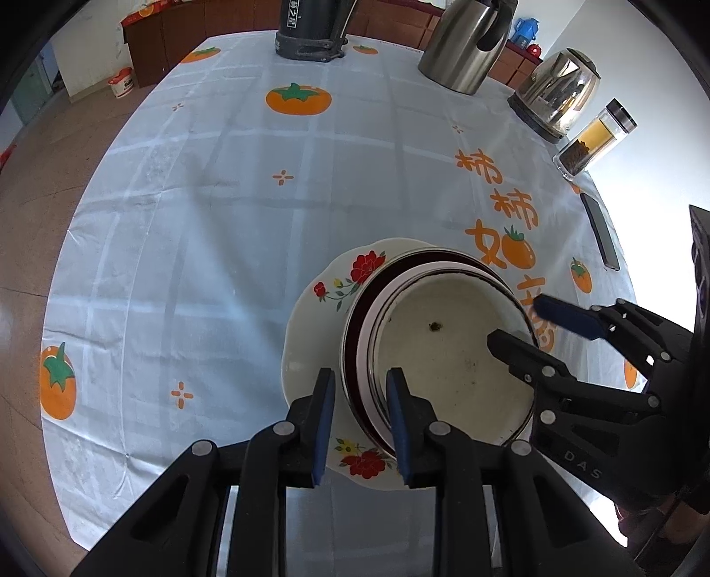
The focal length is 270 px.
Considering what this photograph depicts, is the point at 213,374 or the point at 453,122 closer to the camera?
the point at 213,374

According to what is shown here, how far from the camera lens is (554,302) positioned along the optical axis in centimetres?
14.6

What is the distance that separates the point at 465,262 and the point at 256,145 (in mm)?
251

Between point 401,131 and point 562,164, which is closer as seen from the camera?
point 401,131

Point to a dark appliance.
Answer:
(310,29)

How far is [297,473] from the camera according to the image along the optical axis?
6.4cm

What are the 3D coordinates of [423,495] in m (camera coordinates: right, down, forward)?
(0.056, 0.163, 0.188)

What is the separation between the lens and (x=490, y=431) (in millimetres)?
141

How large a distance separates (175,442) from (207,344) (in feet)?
0.289

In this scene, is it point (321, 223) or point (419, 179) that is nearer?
point (321, 223)

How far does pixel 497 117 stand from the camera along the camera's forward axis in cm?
38.1

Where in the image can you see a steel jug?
(466,45)

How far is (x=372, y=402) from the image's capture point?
0.388 feet

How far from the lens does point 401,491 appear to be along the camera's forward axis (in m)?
0.187

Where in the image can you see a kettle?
[556,92]

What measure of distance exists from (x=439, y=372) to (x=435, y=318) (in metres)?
0.036

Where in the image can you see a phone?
[600, 231]

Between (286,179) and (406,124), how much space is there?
0.191 metres

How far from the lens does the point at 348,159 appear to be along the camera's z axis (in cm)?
26.4

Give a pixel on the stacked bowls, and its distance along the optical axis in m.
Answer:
(443, 355), 0.172 m

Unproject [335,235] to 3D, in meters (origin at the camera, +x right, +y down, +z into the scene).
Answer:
(-0.020, -0.063, 0.236)

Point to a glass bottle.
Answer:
[593,137]

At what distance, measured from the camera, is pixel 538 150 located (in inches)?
15.09
